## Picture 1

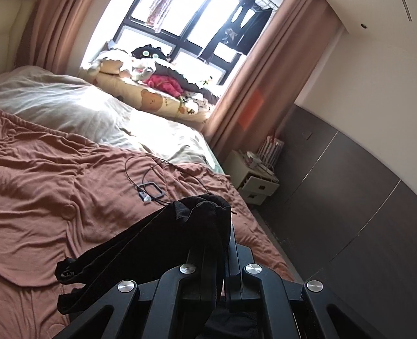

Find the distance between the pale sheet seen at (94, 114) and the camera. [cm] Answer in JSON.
{"estimate_cm": 85.8}
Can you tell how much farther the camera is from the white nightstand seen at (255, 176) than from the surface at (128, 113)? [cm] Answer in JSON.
{"estimate_cm": 42.1}
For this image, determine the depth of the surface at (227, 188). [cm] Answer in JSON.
{"estimate_cm": 108.7}
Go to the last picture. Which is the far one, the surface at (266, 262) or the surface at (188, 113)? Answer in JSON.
{"estimate": "surface at (188, 113)"}
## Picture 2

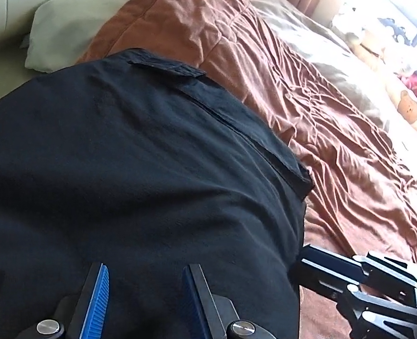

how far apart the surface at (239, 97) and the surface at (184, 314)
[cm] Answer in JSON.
{"estimate_cm": 34.5}
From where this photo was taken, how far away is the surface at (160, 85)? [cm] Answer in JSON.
{"estimate_cm": 22.1}
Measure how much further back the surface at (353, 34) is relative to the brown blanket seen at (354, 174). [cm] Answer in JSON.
{"estimate_cm": 68.9}
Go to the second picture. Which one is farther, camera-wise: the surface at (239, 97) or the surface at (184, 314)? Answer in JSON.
{"estimate": "surface at (239, 97)"}
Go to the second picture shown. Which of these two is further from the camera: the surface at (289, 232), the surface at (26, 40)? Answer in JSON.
{"estimate": "surface at (26, 40)"}
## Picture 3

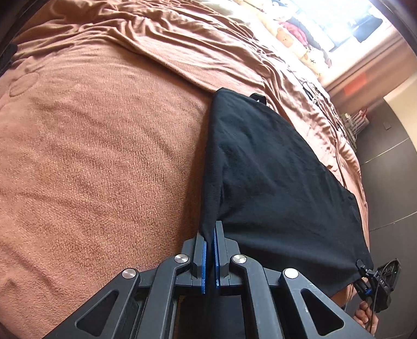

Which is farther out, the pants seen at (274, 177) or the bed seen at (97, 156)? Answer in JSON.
{"estimate": "pants"}
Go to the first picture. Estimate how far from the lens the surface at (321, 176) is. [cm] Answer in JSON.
{"estimate_cm": 145.8}
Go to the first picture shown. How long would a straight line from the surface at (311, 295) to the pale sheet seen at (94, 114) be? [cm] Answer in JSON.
{"estimate_cm": 106.4}
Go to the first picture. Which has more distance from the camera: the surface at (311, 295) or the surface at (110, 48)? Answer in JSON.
{"estimate": "surface at (110, 48)"}
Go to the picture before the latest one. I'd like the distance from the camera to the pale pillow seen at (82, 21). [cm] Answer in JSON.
{"estimate_cm": 36.1}
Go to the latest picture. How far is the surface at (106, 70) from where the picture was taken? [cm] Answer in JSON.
{"estimate_cm": 16.7}
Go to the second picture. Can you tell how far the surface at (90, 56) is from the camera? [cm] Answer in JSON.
{"estimate_cm": 36.1}
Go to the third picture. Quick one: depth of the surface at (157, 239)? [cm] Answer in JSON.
{"estimate_cm": 12.1}
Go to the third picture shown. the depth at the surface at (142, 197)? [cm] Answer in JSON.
{"estimate_cm": 13.1}
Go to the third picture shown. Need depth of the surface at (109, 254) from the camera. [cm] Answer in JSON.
{"estimate_cm": 9.6}
